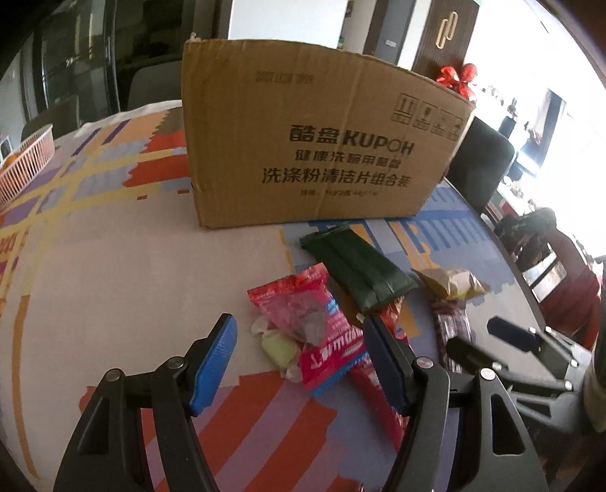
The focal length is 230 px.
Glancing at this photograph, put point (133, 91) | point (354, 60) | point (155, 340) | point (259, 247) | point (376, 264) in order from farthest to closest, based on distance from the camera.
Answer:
point (133, 91) → point (259, 247) → point (376, 264) → point (155, 340) → point (354, 60)

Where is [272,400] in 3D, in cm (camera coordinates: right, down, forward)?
(-1.7, 8.6, 12.0)

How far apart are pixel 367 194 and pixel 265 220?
92mm

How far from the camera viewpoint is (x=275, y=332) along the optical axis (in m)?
0.140

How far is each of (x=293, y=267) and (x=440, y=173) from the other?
16.9cm

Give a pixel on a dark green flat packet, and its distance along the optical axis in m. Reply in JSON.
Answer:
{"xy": [358, 271], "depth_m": 0.161}

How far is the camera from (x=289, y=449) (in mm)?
102

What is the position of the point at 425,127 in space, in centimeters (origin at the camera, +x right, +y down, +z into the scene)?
(9.8, -10.2, 14.3)

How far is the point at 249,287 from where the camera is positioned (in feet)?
0.542

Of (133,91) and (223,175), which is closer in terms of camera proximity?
(223,175)

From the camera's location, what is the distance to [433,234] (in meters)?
0.238

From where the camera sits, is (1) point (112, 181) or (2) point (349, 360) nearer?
(2) point (349, 360)

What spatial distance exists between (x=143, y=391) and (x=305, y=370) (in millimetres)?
85

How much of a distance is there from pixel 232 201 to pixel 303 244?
0.067 metres

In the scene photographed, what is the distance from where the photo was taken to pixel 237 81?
0.097 m

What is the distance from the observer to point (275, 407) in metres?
0.118

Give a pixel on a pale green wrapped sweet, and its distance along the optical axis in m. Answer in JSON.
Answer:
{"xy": [278, 348], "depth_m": 0.133}

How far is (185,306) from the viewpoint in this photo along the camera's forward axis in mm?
147

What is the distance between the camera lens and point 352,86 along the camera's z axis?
0.111 m
